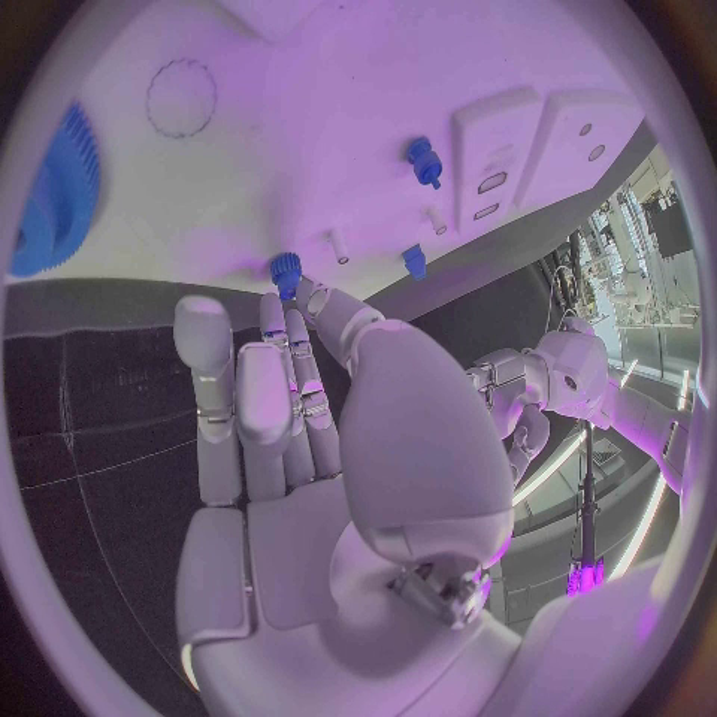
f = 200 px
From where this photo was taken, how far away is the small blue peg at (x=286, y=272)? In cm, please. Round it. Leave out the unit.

13

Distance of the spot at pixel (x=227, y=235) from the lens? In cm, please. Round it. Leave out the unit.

9

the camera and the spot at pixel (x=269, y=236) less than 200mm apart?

yes

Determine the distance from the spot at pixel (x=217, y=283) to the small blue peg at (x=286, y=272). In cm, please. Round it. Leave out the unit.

5

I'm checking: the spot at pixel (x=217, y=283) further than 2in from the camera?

yes

